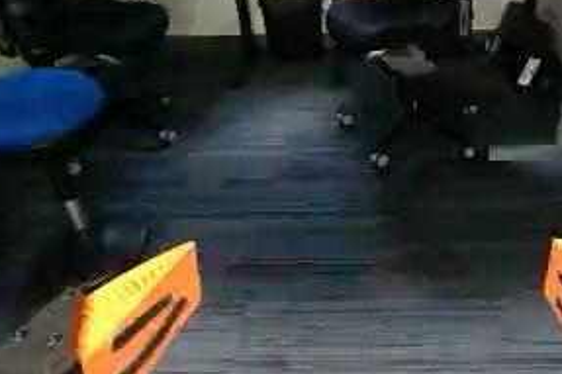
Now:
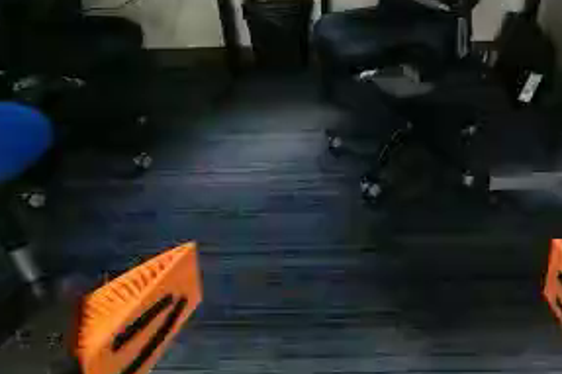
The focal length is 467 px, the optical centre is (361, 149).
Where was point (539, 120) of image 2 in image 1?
[536, 99]
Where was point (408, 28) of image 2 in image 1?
[414, 12]
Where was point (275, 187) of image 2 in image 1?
[291, 158]
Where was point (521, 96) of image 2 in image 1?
[521, 80]
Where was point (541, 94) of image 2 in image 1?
[539, 78]
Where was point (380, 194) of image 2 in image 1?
[388, 164]
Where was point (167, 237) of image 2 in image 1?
[196, 201]
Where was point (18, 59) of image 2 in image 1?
[58, 39]
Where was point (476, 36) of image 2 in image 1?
[480, 23]
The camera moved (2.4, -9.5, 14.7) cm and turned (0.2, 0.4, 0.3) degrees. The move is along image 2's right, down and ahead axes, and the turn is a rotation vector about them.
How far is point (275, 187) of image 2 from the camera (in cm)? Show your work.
Match in image 1: (291, 158)
Lens distortion: small
With the camera's turn undone = (291, 158) rotated by (-0.2, -0.4, -0.3) degrees = (288, 160)
Disparity in y = 160 − 187 = -27 px
Pixels from centre = 160 − 149 = 11 px
Depth = (focal length × move down − pixels from centre × move ahead) ÷ disparity = (467 × (-9.5) − 11 × 14.7) ÷ (-27) = (-4436.5 − 161.7) ÷ (-27) = -4598.2 ÷ (-27) = 170.3 cm
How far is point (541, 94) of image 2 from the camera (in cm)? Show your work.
Match in image 1: (539, 78)
Lens distortion: small
With the camera's turn undone = (539, 78) rotated by (-0.2, -0.4, -0.3) degrees = (535, 79)
Disparity in y = 79 − 94 = -15 px
Pixels from centre = 79 − 149 = -70 px
Depth = (focal length × move down − pixels from centre × move ahead) ÷ disparity = (467 × (-9.5) − (-70) × 14.7) ÷ (-15) = (-4436.5 − (-1029)) ÷ (-15) = -3407.5 ÷ (-15) = 227.2 cm
